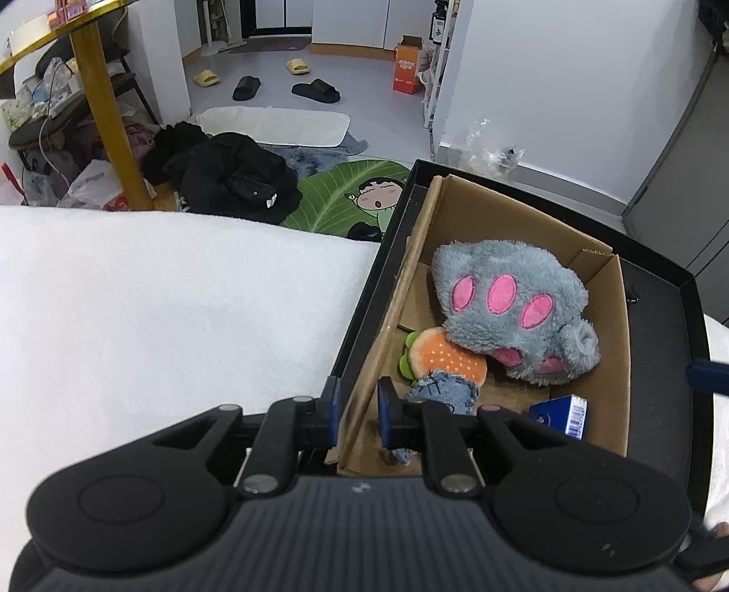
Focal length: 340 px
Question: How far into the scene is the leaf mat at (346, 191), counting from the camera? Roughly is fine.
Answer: Roughly 101 cm.

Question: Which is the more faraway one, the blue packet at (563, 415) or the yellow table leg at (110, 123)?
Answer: The yellow table leg.

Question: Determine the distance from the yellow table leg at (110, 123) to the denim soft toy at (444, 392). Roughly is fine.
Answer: Roughly 92 cm.

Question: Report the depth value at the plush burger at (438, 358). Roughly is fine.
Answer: Roughly 21 cm.

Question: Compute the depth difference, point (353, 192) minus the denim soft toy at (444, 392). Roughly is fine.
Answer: Roughly 81 cm.

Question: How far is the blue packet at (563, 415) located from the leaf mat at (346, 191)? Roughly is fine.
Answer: Roughly 95 cm.

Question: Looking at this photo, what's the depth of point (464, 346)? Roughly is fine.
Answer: Roughly 21 cm.

